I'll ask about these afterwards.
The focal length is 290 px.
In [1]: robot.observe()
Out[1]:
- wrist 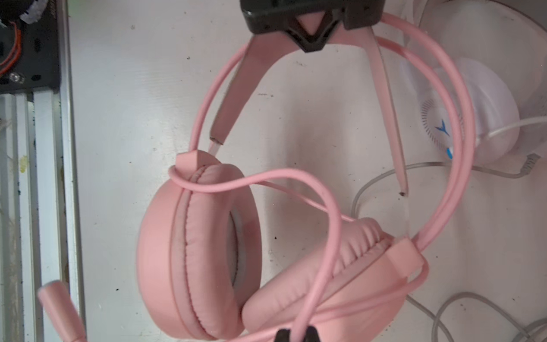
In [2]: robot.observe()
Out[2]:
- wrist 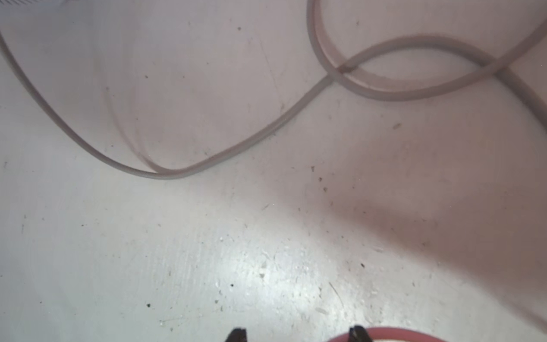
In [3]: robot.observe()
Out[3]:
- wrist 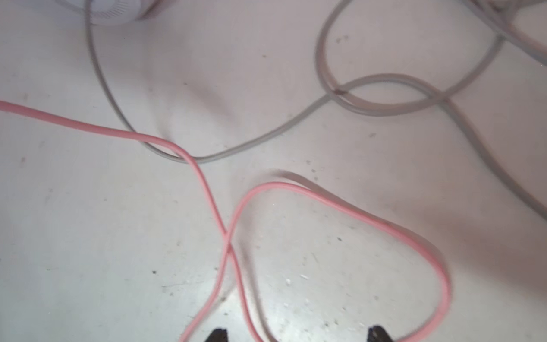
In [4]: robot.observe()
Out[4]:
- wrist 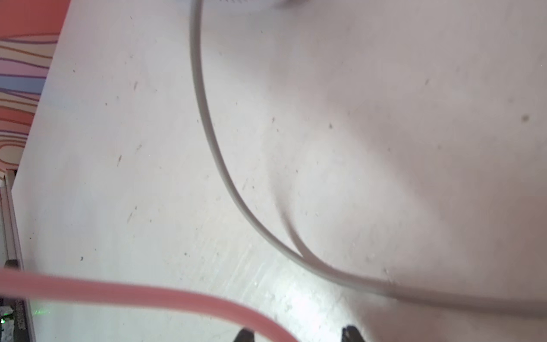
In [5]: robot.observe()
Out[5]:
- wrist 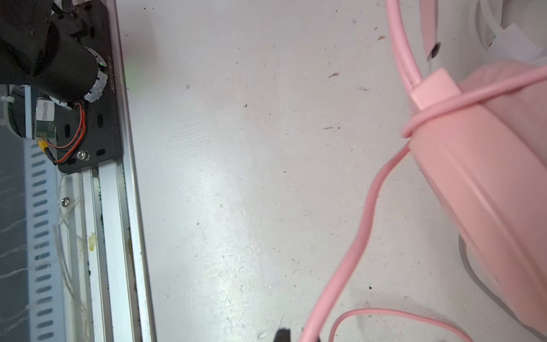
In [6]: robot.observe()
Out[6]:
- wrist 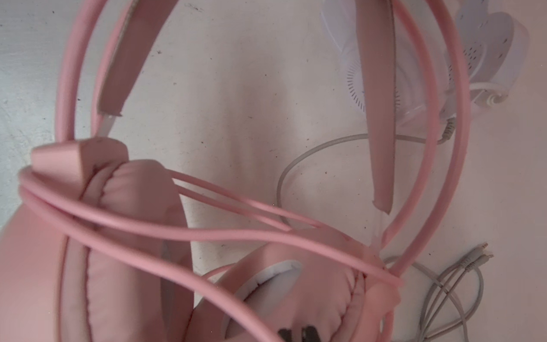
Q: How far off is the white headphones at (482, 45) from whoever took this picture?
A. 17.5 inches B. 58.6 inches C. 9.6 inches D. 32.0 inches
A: C
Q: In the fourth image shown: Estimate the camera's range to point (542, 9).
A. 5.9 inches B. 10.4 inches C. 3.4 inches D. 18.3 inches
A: C
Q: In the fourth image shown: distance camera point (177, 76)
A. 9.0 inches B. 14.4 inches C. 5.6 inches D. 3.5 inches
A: A
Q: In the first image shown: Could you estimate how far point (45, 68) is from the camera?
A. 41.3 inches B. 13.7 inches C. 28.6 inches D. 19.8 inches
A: B
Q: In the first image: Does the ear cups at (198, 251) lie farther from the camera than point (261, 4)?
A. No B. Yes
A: B
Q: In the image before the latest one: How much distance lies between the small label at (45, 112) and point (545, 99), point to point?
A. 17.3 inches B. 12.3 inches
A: A
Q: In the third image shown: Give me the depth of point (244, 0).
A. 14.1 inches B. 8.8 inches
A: B
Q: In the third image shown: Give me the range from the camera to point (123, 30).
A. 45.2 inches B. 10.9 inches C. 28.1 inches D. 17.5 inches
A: B
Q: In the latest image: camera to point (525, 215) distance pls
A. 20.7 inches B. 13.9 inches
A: B
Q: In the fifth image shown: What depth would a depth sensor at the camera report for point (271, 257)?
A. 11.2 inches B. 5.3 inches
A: A
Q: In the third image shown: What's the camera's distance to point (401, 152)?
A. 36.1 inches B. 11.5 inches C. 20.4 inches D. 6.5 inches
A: D
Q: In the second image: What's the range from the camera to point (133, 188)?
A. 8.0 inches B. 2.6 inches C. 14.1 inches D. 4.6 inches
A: A
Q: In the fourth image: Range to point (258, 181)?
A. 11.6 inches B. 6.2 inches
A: B
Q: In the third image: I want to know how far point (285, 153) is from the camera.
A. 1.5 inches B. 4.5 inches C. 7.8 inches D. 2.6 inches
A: C
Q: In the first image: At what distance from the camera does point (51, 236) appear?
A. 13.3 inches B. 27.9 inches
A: A
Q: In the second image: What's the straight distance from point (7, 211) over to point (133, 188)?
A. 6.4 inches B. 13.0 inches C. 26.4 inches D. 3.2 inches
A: A
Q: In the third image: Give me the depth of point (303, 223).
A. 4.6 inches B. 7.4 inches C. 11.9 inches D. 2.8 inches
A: B
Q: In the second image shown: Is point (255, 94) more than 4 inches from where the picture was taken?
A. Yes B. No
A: A
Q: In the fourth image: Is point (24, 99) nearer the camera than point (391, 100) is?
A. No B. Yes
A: A
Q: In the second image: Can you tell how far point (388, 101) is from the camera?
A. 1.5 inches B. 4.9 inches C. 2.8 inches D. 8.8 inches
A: B
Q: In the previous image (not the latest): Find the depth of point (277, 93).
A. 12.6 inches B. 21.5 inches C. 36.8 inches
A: A
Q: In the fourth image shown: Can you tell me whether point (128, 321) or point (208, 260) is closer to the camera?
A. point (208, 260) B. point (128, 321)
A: A
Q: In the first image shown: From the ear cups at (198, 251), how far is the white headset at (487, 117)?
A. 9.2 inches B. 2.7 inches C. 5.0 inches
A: A
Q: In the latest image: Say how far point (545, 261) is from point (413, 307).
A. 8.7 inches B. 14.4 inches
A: A
